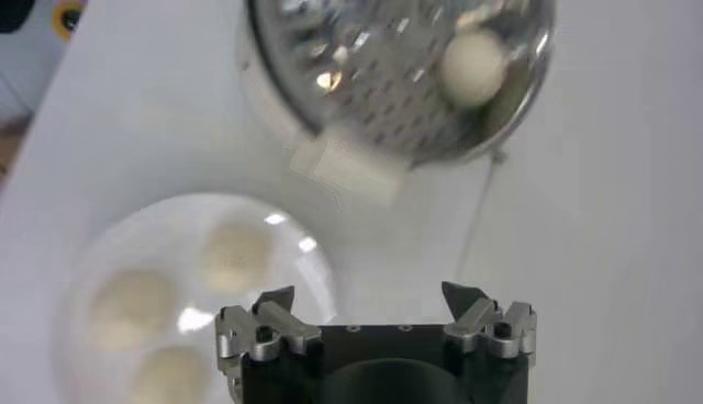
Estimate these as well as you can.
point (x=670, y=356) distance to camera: 84.8 cm
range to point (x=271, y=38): 31.2 cm
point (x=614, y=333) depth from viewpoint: 75.0 cm
